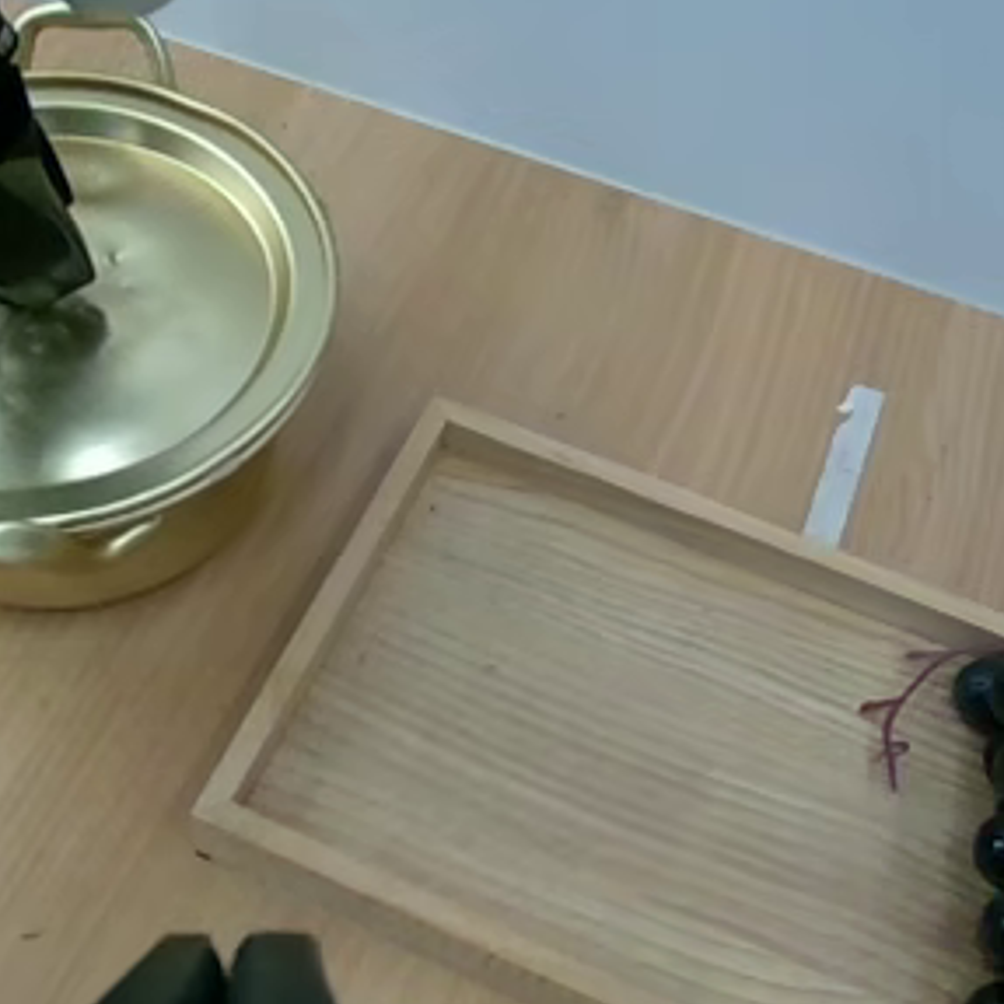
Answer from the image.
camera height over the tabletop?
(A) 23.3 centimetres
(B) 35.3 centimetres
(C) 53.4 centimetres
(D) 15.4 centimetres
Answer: B
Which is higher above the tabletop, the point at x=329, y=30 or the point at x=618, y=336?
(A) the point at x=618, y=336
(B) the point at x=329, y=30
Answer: B
